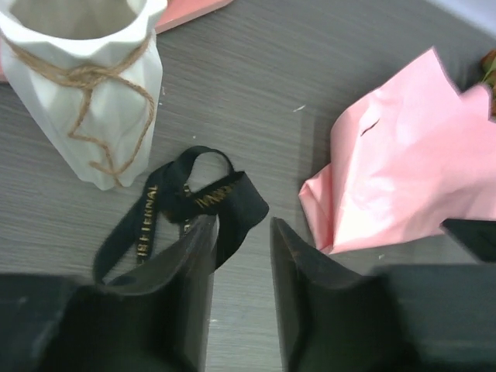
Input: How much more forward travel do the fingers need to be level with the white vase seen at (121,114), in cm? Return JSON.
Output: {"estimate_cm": 5.0}
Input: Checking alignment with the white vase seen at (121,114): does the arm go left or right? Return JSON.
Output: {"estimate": "left"}
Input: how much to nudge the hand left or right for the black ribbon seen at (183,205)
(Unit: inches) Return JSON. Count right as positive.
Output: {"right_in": -2.7}
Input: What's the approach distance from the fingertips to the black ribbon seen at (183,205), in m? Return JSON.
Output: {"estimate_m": 0.118}
